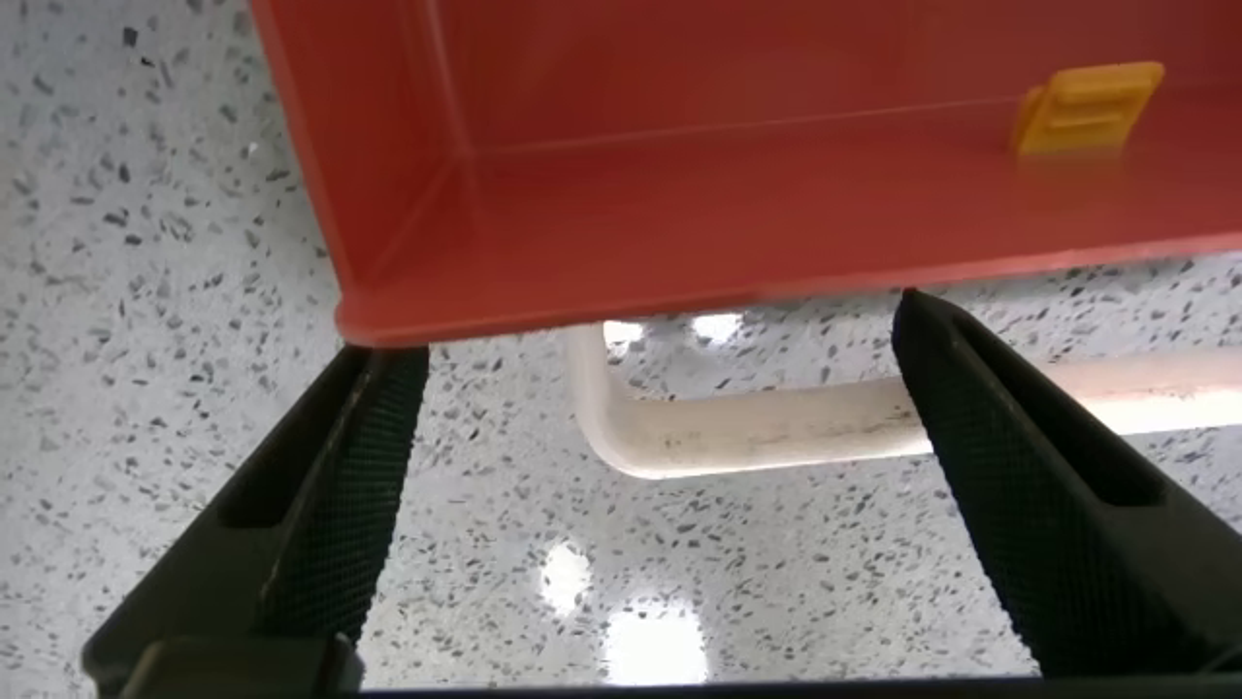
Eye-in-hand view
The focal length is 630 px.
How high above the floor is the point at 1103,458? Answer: about 70 millimeters
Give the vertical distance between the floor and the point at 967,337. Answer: about 44 millimeters
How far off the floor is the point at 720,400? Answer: about 0 millimeters
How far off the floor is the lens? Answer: about 127 millimeters
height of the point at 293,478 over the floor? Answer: about 66 millimeters
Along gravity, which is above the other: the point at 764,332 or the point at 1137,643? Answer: the point at 1137,643
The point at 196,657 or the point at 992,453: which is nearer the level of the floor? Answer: the point at 992,453
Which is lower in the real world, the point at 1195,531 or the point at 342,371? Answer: the point at 342,371
